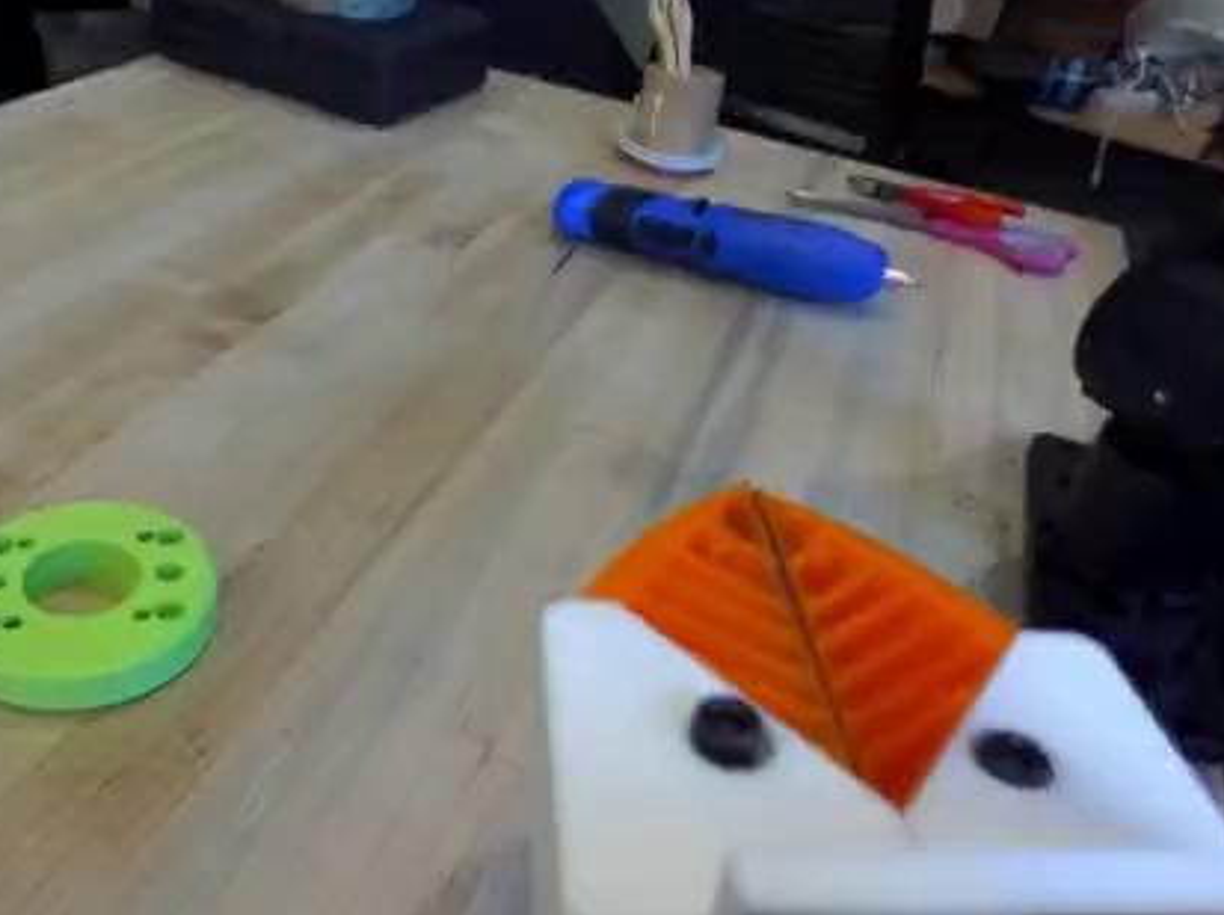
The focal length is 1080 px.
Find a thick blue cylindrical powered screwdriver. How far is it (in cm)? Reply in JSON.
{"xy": [780, 253], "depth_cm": 64.2}
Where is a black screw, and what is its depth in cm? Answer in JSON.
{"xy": [727, 724], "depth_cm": 11.3}
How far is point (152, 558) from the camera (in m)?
0.380
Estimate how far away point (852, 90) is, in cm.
153.8
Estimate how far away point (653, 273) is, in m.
0.670
